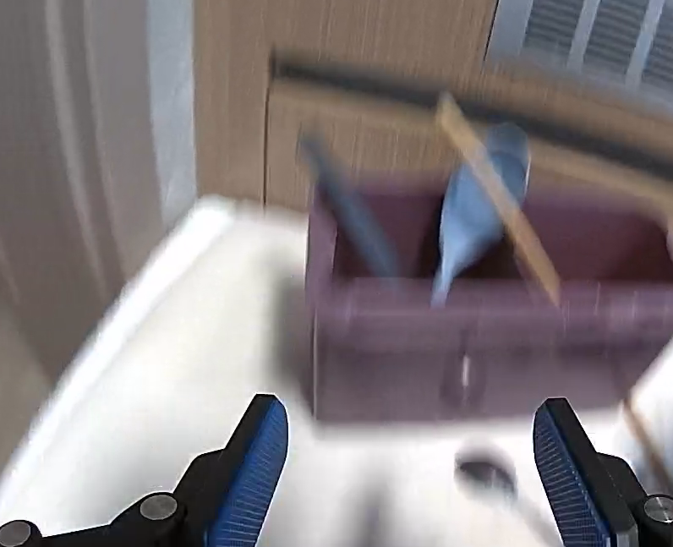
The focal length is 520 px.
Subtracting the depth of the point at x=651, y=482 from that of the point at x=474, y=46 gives fifty-two millimetres.
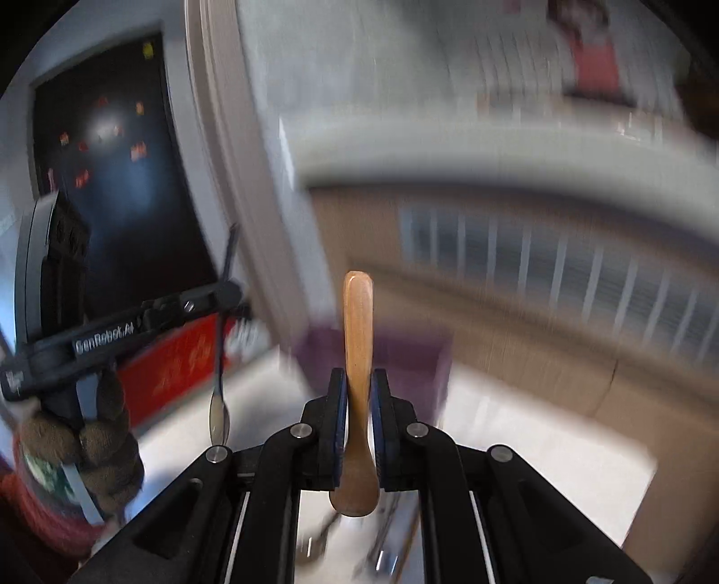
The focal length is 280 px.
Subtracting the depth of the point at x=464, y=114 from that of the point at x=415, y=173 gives one hundred two millimetres.
